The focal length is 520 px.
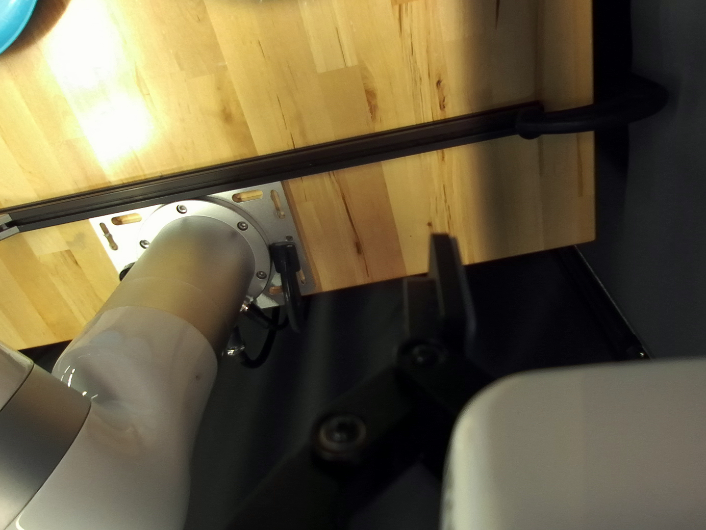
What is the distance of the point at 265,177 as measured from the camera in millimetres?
473

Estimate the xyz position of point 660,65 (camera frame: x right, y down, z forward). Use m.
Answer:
(0.286, -0.186, 0.464)

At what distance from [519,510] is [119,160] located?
494mm

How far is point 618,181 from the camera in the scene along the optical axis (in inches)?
22.97

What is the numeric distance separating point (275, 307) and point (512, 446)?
0.497 meters

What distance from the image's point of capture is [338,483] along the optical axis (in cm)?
8.8

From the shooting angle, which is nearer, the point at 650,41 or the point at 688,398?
the point at 688,398

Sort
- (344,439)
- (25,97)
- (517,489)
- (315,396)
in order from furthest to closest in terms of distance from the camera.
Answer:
1. (315,396)
2. (25,97)
3. (344,439)
4. (517,489)

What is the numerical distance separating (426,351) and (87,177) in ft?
1.553

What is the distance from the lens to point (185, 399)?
12.97 inches

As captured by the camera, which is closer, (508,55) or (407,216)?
(508,55)

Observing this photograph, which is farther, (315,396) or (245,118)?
(315,396)

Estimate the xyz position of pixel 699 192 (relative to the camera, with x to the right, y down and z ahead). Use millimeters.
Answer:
(317, -67, 454)

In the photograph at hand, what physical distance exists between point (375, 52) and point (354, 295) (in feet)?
1.029

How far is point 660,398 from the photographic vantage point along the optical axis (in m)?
0.070

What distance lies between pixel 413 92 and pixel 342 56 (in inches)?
2.54

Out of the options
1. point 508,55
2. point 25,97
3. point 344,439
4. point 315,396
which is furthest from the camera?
point 315,396

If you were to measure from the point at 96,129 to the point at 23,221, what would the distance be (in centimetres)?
11.8

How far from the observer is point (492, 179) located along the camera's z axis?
473 mm

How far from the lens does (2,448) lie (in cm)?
24.8

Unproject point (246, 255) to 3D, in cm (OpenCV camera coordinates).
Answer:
(-9.5, -0.9, 47.5)

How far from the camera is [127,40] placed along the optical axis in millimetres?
428

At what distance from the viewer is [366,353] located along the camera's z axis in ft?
1.982
